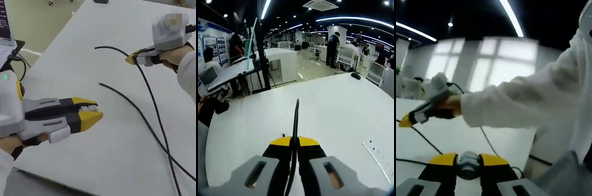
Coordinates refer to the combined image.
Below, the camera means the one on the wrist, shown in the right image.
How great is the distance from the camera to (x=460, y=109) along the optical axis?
11.69 inches

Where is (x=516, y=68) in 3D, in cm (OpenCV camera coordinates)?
(55.5, -67.8, 258.6)

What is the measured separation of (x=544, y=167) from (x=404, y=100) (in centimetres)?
274.5

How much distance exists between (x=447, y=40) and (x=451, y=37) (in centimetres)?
23.7

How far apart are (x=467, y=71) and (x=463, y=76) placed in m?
0.202

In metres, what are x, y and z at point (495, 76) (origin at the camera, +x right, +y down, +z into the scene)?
(0.043, -0.518, 2.767)

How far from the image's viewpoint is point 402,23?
2220 millimetres

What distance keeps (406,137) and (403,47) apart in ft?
18.458

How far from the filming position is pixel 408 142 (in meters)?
0.341

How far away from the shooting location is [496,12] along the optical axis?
2175 mm

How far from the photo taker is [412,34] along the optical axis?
3.303m

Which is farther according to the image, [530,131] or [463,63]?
[463,63]

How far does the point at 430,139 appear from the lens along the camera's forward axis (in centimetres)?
44.5

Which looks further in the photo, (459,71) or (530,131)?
(459,71)

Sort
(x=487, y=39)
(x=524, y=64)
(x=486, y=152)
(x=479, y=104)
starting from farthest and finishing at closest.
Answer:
(x=487, y=39)
(x=524, y=64)
(x=486, y=152)
(x=479, y=104)

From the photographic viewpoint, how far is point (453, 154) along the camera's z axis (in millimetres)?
92

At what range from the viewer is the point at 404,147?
0.295 meters
